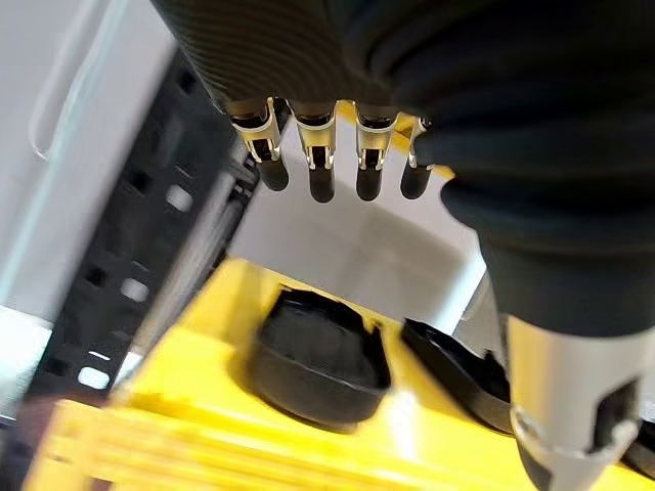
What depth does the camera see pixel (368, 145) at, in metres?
About 0.169 m.
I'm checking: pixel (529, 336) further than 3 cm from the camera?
yes
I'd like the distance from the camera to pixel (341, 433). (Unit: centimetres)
Estimated at 25.1 cm.
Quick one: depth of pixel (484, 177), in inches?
Approximately 2.3 in.
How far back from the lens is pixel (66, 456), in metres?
0.189 m or so.
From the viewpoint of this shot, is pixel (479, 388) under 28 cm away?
no
